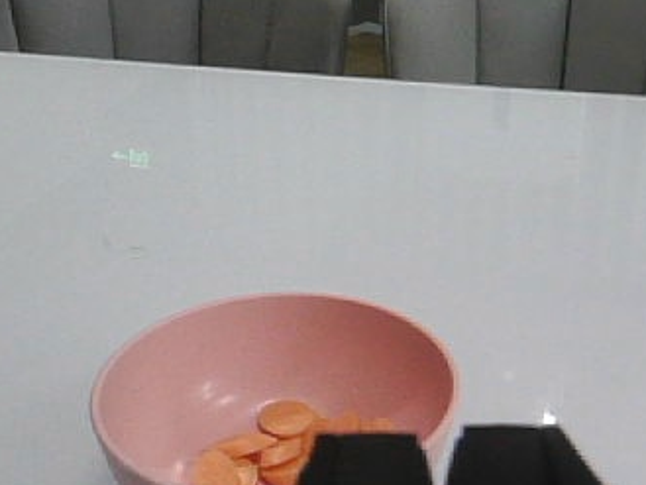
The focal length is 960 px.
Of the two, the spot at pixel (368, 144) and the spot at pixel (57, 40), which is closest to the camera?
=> Checking the spot at pixel (368, 144) against the spot at pixel (57, 40), the one with less depth is the spot at pixel (368, 144).
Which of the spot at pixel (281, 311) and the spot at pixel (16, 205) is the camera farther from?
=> In this photo, of the spot at pixel (281, 311) and the spot at pixel (16, 205), the more distant one is the spot at pixel (16, 205).
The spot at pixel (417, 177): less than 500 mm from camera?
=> No.
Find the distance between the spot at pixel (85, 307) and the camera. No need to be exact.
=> The distance between the lens and the spot at pixel (85, 307) is 538 mm.
